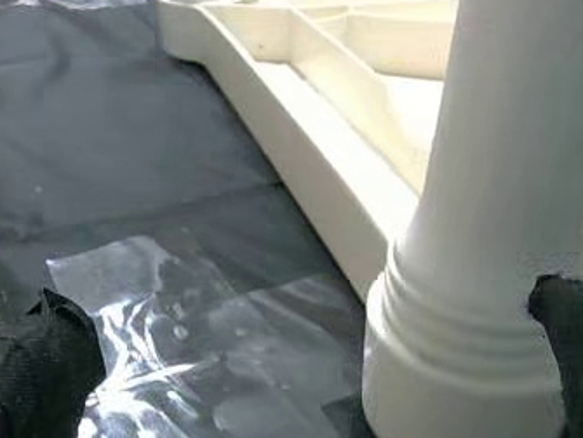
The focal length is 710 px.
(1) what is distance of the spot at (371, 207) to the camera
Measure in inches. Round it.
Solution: 9 inches
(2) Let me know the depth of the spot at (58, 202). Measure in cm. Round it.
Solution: 30 centimeters
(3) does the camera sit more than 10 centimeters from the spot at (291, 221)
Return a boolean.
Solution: True
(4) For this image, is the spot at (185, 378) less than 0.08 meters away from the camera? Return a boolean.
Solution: False
